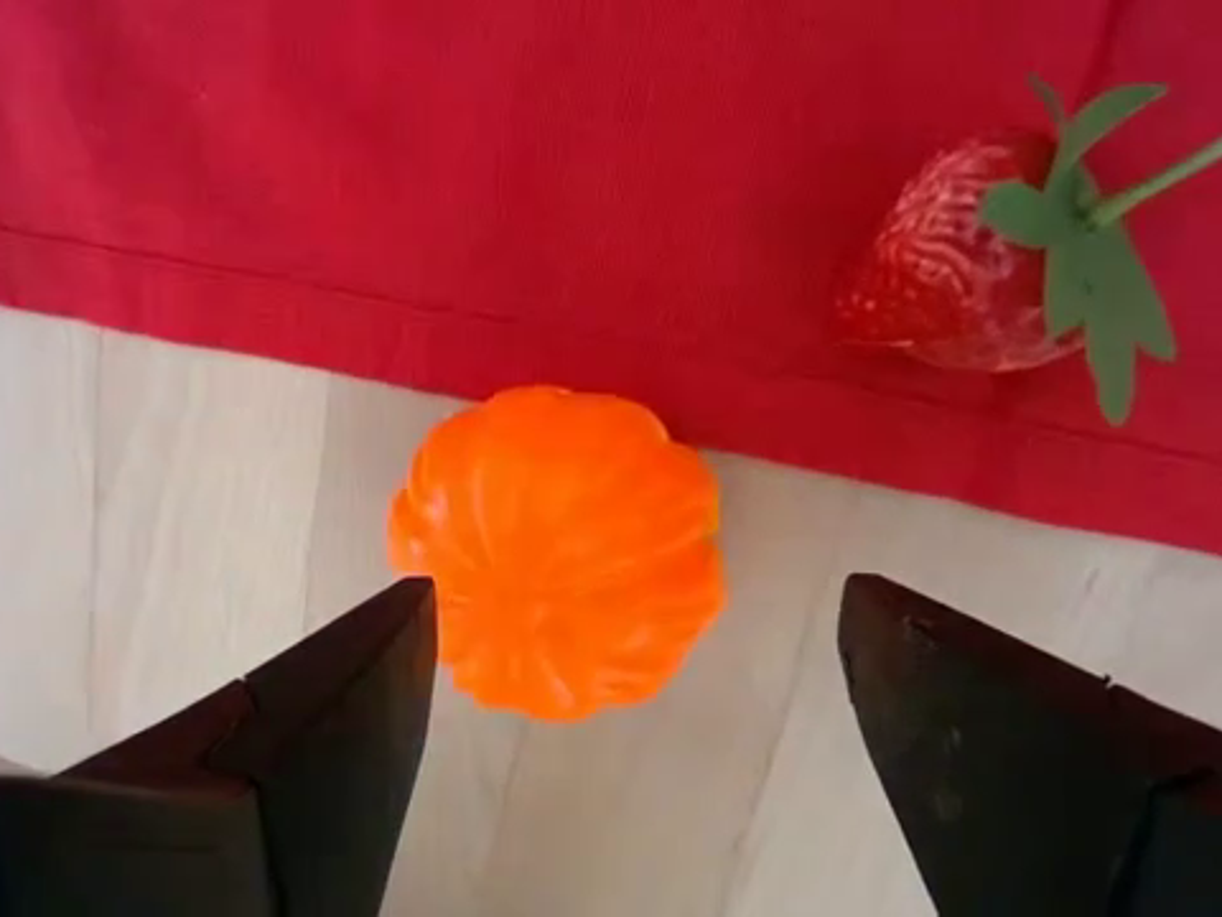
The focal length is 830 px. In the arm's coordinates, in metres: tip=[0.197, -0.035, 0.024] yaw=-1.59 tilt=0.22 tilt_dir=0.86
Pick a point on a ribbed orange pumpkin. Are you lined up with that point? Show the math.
Ribbed orange pumpkin: pixel (556, 551)
Where the gripper would land: (617, 609)
Error right in the picture ≈ -0.009 m
Error up in the picture ≈ 0.008 m
Picture right, in the arm's axes = (cos(yaw), sin(yaw)) = (cos(-1.59), sin(-1.59)) = (-0.019, -1.000)
Picture up, in the arm's axes = (-sin(yaw), cos(yaw)) = (1.000, -0.019)
Move = error right × picture right + error up × picture up = -0.009 × (-0.019, -1.000) + 0.008 × (1.000, -0.019) = (0.008, 0.009) m
New position = tip + move = (0.197, -0.035) + (0.008, 0.009) = (0.205, -0.026) m
Distance to move = √(0.008² + 0.009²) = 0.012 m
Lined up (within 0.02 m)? 0.012 < 0.02, so yes
